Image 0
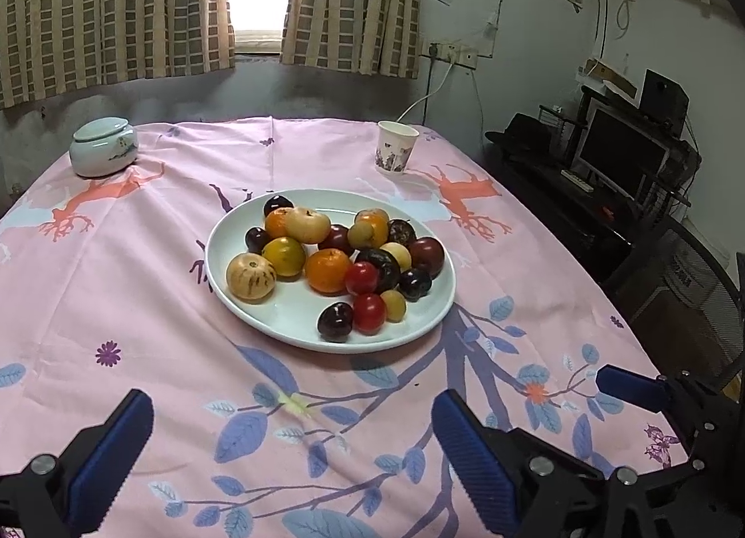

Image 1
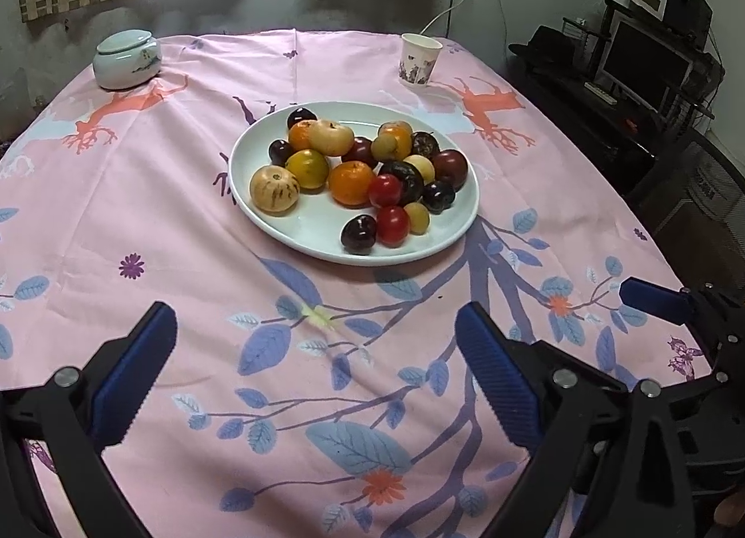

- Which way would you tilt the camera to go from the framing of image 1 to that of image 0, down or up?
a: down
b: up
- b
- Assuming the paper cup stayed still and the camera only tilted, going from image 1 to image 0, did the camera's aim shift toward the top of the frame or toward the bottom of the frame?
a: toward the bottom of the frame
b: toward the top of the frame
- b
